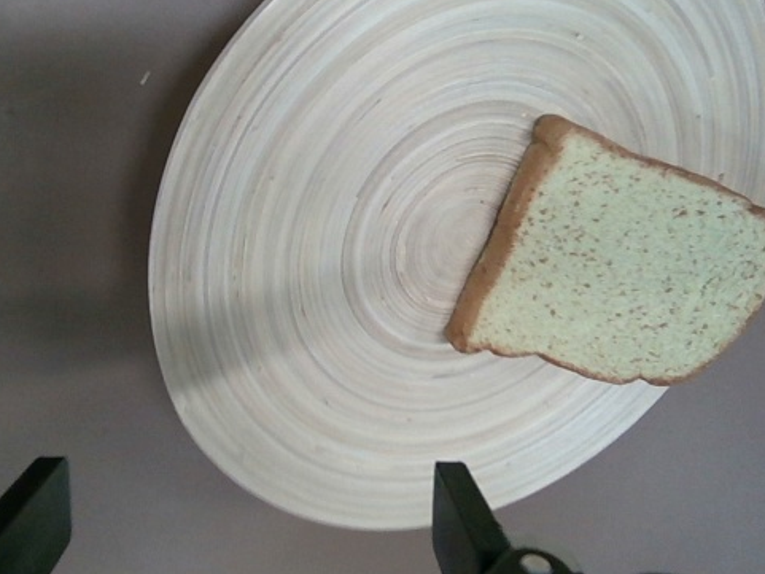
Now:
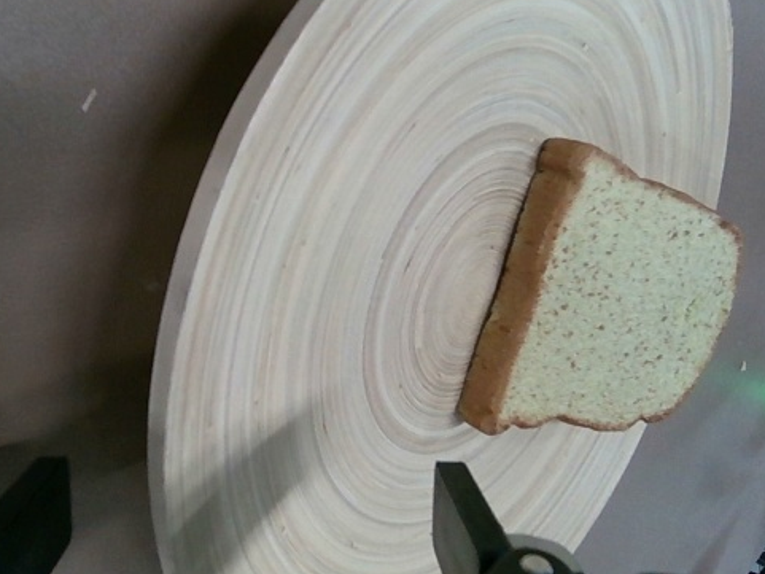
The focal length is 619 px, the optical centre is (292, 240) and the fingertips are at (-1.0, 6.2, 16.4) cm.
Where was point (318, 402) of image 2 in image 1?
[296, 292]
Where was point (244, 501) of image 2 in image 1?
[223, 341]
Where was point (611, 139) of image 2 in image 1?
[629, 118]
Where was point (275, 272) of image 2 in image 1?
[245, 194]
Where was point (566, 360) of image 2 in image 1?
[545, 306]
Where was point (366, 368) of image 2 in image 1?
[345, 277]
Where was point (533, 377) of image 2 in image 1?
[507, 314]
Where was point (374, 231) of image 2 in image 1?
[346, 176]
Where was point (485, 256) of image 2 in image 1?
[474, 209]
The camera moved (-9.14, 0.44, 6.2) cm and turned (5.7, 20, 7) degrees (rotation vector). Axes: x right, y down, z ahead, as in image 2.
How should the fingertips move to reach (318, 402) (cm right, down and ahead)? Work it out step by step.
Match in image 1: (296, 292)
Lens distortion: small
With the camera's turn undone = (296, 292) rotated by (-5.7, -20, -7) degrees = (81, 373)
Parallax in x = 81 − 318 = -237 px
Pixels from centre = 81 − 292 = -211 px
Depth = (focal length × move right − pixels from centre × move ahead) / parallax = (619 × (-9.14) − (-211) × 6.2) / (-237) = (-5657.66 − (-1308.2)) / (-237) = -4349.46 / (-237) = 18.4 cm
Right of the camera = (x − centre x) × depth / focal length = (318 − 292) × 18.4 / 619 = 0.8 cm
Down from the camera = (y − centre y) × depth / focal length = (402 − 240) × 18.4 / 619 = 4.8 cm
From the fingertips = (right, down, depth) − fingertips = (0.8, 4.8, 18.4) − (-1.0, 6.2, 16.4) = (1.8, -1.4, 2.0) cm
If I closed now, would that point be between the fingertips? no
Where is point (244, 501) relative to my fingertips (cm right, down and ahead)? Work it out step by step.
Match in image 1: (223, 341)
Lens distortion: small
With the camera's turn undone = (223, 341) rotated by (-5.7, -20, -7) degrees = (0, 444)
Parallax in x = 0 − 244 = -244 px
Pixels from centre = 0 − 292 = -292 px
Depth = (focal length × move right − pixels from centre × move ahead) / parallax = (619 × (-9.14) − (-292) × 6.2) / (-244) = (-5657.66 − (-1810.4)) / (-244) = -3847.26 / (-244) = 15.8 cm
Right of the camera = (x − centre x) × depth / focal length = (244 − 292) × 15.8 / 619 = -1.2 cm
Down from the camera = (y − centre y) × depth / focal length = (501 − 240) × 15.8 / 619 = 6.7 cm
From the fingertips = (right, down, depth) − fingertips = (-1.2, 6.7, 15.8) − (-1.0, 6.2, 16.4) = (-0.2, 0.5, -0.6) cm
If I closed now, would that point be between the fingertips? yes
